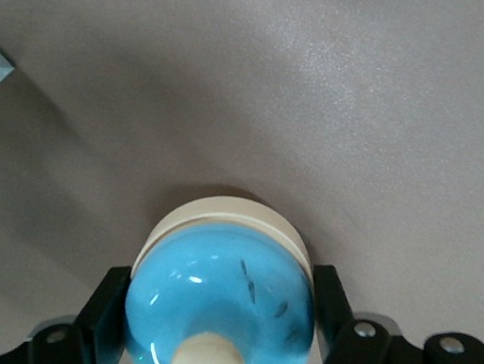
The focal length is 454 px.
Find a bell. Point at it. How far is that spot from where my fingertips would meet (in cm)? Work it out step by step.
Where the fingertips would meet: at (222, 285), depth ≈ 16.4 cm
Bell: at (226, 289), depth ≈ 12.3 cm
Forward = object depth - fingertip depth = 12.3 - 16.4 = -4.1 cm
Right of the fingertips ≈ 0.4 cm
Down from the fingertips ≈ -1.3 cm
Distance = √(forward² + right² + down²) = √((-4.1)² + 0.4² + (-1.3)²) = 4.3 cm
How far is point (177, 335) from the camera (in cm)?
12.2
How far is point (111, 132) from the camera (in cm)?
15.8
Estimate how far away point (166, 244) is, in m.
0.135
